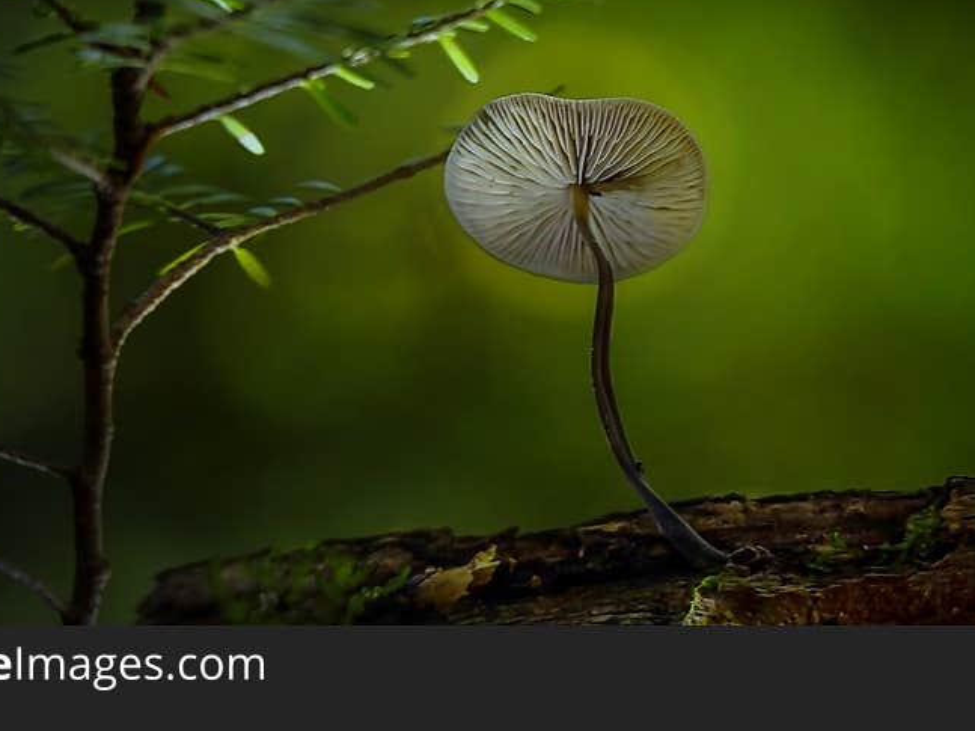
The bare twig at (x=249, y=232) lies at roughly 14.9 cm from the camera.
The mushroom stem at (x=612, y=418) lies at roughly 16.9 cm from the camera.
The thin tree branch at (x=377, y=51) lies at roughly 14.0 cm from the camera.
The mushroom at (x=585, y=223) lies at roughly 18.0 cm from the camera.
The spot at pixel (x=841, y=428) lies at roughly 23.1 cm from the camera.
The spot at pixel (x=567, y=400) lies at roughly 23.5 cm from the camera.
